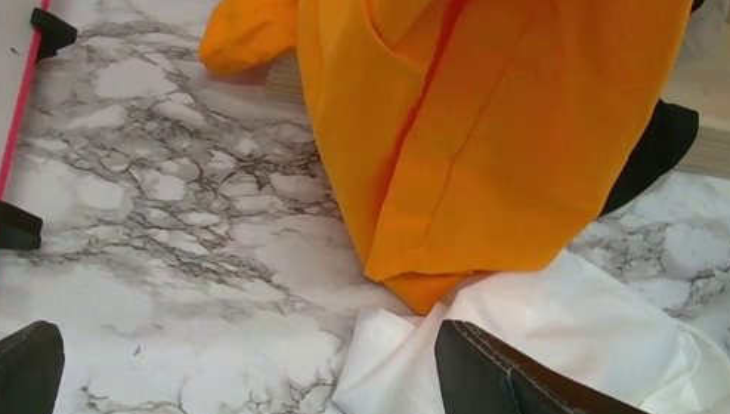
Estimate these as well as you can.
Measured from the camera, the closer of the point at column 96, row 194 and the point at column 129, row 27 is the point at column 96, row 194.
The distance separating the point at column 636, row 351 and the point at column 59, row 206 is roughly 0.373 m.
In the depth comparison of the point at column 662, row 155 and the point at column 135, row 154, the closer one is the point at column 135, row 154.
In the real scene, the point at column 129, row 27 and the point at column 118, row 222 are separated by 0.178 m, point to point.
